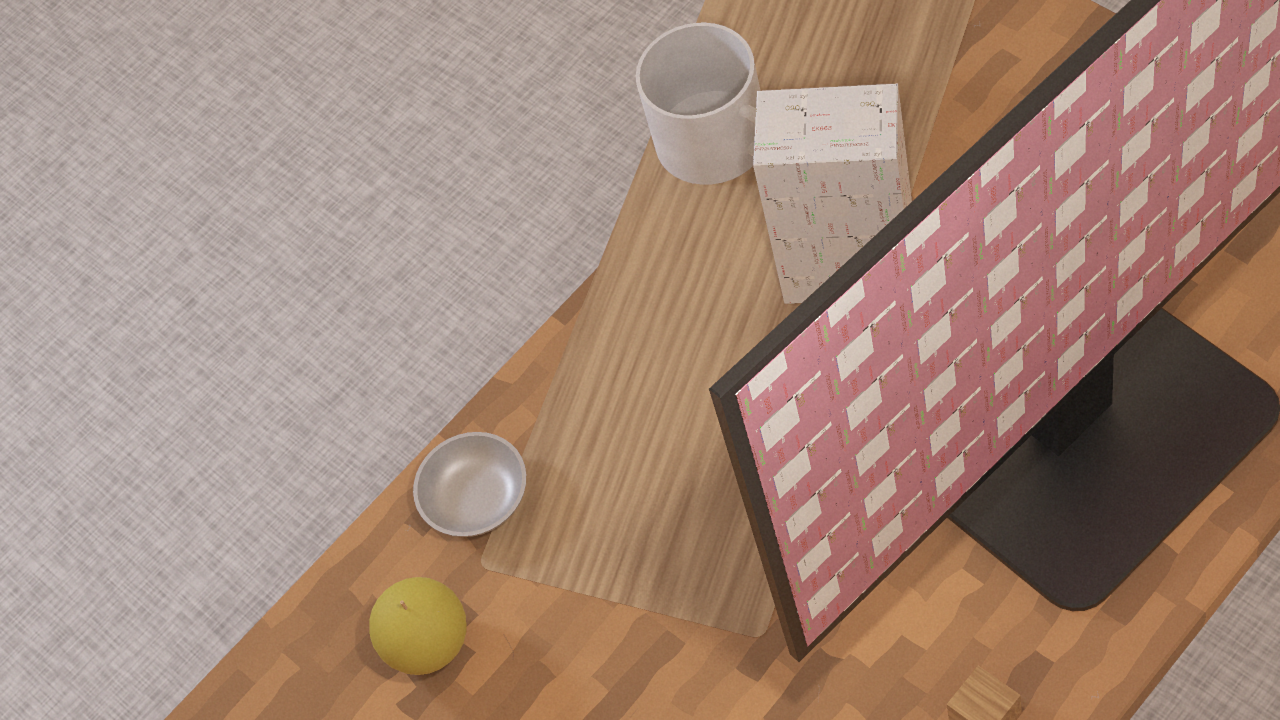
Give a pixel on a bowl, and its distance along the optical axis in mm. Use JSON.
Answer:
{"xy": [470, 484], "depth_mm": 1522}

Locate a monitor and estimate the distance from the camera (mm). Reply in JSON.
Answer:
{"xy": [1026, 334], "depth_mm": 1240}

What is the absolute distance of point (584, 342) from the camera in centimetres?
157.0

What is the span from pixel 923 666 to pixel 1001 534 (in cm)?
10.6

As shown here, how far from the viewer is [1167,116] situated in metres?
1.193

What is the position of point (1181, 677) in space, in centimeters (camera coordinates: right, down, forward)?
(51.2, 30.0, 198.9)

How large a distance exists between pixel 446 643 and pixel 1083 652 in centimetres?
42.4

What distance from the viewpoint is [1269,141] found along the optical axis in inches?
52.53

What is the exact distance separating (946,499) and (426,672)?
37.9 centimetres

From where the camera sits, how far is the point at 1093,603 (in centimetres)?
138.9

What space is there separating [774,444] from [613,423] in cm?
45.3

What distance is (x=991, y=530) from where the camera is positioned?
1.426m

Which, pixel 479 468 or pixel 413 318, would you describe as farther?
pixel 413 318

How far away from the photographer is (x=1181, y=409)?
144.6 centimetres

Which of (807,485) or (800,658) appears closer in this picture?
(807,485)

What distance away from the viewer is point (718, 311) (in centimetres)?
156.3

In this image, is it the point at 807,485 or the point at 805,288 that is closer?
the point at 807,485

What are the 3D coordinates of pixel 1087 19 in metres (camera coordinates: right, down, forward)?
(0.348, -0.265, 1.637)

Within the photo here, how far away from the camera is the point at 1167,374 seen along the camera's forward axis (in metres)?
1.461
